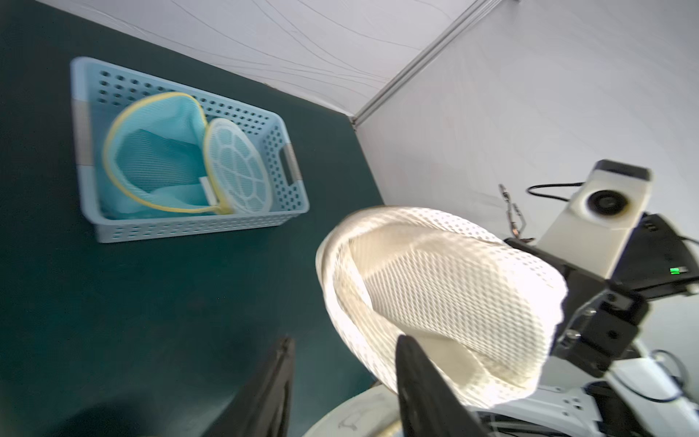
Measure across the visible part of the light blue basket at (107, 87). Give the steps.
Real span ≈ 30.5 cm
Edge pixels: (75, 152), (286, 131)
Span in pixels = √((286 - 75)² + (152 - 131)²) = 212 px
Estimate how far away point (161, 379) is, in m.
0.29
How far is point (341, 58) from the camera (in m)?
0.68
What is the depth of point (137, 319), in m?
0.30
